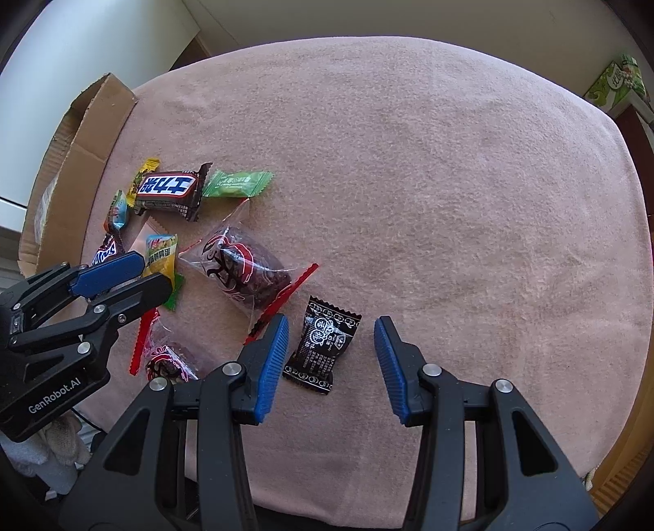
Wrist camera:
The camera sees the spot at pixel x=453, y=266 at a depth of five inches.
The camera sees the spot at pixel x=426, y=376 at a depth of three inches.
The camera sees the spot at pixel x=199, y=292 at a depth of six inches.
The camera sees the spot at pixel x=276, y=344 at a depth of four inches.
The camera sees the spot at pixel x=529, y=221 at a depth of five inches.
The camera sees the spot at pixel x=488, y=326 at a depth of five inches.
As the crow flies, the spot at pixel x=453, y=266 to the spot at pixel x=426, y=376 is three inches.
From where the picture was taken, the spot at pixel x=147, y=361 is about five inches away.
